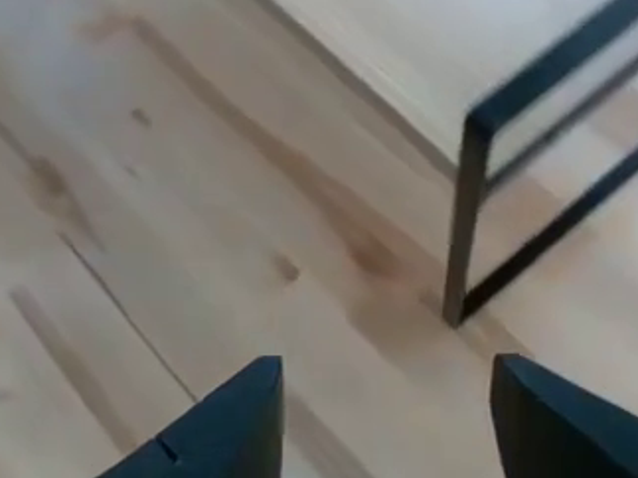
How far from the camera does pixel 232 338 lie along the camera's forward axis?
342 millimetres

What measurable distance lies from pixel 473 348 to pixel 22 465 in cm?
23.9

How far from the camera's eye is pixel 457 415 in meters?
0.309

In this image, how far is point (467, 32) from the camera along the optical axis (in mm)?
224

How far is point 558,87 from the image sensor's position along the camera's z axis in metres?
0.173

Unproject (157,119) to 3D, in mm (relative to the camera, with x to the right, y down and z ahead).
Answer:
(-100, -74, 409)

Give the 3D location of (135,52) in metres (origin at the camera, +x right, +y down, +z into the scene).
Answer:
(-0.120, -0.122, 0.434)

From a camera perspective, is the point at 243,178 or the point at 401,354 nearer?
the point at 401,354

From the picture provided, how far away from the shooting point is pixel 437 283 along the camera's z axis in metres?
0.340

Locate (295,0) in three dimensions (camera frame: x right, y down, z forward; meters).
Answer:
(-0.008, -0.086, 0.240)

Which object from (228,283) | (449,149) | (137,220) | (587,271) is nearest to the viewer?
(449,149)

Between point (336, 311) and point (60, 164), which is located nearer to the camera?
point (336, 311)

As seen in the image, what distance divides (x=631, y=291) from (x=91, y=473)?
29.1 centimetres

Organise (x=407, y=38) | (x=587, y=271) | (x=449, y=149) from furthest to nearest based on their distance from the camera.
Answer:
(x=587, y=271) → (x=407, y=38) → (x=449, y=149)

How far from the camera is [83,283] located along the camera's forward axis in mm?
368

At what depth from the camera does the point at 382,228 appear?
14.06 inches

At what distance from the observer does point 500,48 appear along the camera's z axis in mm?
219

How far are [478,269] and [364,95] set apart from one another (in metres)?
0.148

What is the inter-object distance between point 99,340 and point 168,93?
0.532ft

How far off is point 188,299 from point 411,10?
19.8cm

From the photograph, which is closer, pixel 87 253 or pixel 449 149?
pixel 449 149

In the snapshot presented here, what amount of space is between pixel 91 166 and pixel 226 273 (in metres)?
0.115

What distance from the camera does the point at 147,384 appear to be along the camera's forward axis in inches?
13.32
